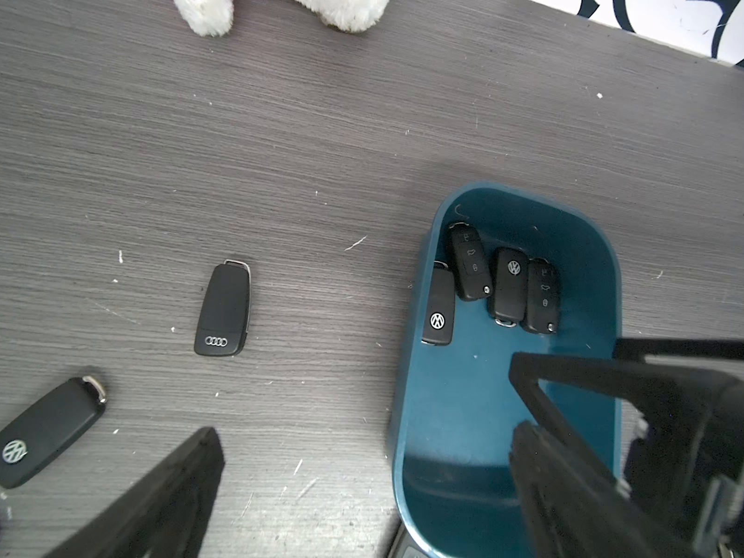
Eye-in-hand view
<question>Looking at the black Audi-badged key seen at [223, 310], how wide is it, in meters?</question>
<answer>0.035 m</answer>
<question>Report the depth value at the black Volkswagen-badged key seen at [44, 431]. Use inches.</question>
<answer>7.9 in</answer>
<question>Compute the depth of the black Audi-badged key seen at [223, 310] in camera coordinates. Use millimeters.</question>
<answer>234 mm</answer>
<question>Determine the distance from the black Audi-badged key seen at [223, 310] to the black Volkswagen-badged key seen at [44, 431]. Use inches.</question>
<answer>5.0 in</answer>
